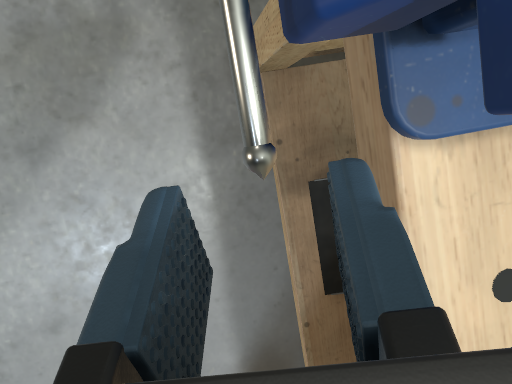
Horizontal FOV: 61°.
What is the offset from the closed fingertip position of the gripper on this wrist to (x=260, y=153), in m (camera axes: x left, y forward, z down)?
(0.001, 0.016, -0.022)

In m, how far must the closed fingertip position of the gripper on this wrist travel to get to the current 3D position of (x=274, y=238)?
1.00

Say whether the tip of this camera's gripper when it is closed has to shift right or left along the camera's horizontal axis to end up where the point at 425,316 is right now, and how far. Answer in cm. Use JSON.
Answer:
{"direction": "right", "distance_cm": 2.6}

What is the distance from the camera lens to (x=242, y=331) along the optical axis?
1147 millimetres

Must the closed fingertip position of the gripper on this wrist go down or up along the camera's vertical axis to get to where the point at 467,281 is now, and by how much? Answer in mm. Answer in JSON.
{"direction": "down", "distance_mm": 37}

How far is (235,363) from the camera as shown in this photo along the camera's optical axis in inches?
45.53

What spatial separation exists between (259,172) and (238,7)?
5.5 centimetres

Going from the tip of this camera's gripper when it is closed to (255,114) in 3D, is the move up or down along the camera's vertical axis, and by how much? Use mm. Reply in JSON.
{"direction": "up", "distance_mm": 35}

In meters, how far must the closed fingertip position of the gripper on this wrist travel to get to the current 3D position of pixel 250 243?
0.99

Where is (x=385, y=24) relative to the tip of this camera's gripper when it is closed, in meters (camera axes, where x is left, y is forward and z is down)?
(-0.042, 0.018, -0.067)

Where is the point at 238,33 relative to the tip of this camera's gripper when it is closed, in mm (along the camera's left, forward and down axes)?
(8, 11, -61)

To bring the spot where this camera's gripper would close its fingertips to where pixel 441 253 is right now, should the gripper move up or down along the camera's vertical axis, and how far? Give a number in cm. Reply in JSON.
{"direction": "down", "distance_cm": 2.2}

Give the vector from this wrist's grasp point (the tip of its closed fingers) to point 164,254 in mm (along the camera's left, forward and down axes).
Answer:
(24, -28, 6)

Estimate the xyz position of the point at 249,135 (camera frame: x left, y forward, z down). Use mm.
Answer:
(2, 148, -19)

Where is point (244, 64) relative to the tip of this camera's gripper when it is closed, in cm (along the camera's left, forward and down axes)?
(0.6, 1.2, -5.1)

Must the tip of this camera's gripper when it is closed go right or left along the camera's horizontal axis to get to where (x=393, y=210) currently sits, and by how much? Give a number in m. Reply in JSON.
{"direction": "right", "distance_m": 0.028}

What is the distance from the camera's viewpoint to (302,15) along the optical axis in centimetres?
13.7

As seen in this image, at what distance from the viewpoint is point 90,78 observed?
1.00m
